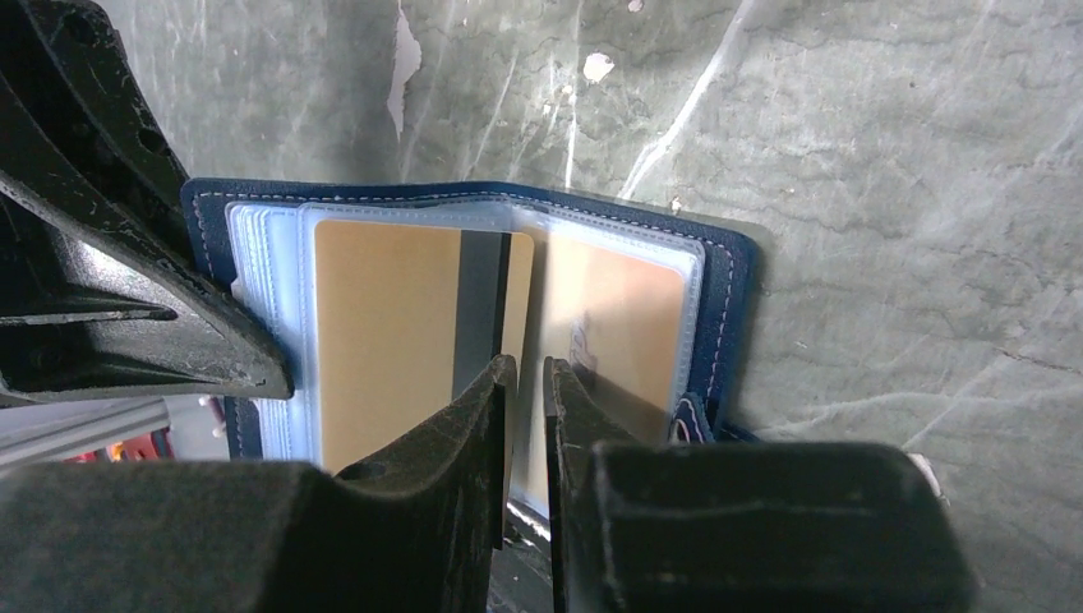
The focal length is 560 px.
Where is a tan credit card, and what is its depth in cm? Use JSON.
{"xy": [385, 262], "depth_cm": 13.8}
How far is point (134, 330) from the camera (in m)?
0.15
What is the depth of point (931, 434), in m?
0.10
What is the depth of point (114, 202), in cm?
14.9
